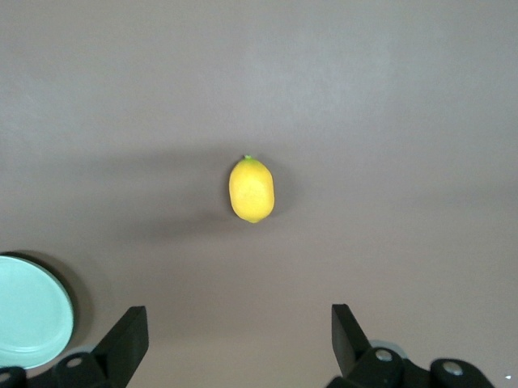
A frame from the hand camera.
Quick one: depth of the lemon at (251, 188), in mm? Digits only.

406

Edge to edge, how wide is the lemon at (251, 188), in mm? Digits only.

60

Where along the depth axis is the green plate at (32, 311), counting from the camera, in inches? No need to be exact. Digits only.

20

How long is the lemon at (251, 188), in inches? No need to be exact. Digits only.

4

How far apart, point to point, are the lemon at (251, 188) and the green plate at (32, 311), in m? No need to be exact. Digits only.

0.42

